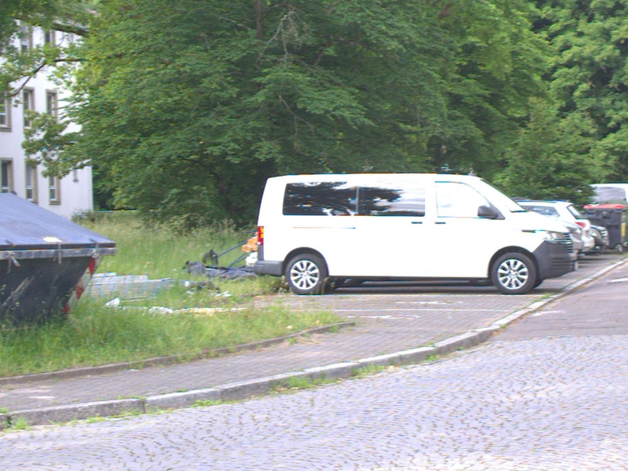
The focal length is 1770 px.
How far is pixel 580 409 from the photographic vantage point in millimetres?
12504

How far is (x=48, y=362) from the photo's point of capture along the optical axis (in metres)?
15.8

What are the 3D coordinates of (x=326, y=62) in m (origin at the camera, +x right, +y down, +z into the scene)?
(0.34, -4.65, 47.98)

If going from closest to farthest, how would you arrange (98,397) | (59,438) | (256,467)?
(256,467) < (59,438) < (98,397)

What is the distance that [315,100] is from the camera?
43.2 metres

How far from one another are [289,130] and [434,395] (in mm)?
31808

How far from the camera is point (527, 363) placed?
16.5 meters

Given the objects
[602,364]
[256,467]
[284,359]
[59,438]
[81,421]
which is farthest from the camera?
[284,359]

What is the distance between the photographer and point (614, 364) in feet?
52.3

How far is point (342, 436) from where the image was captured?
11.5m

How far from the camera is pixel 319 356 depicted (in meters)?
17.5

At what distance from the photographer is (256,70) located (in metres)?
47.2

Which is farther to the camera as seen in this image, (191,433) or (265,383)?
(265,383)

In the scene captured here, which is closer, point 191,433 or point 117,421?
point 191,433

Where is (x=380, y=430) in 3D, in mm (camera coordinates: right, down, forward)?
(439, 1279, 11720)

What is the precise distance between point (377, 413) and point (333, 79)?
3358 centimetres

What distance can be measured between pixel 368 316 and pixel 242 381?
7.83m

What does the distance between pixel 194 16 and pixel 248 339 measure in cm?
3043

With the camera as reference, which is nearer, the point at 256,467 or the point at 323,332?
the point at 256,467

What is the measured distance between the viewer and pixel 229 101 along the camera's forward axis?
49.8m

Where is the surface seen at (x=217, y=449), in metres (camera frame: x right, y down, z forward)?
(-0.60, 1.33, 11.07)

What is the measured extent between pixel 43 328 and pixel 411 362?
11.7 feet

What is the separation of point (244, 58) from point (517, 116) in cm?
3429
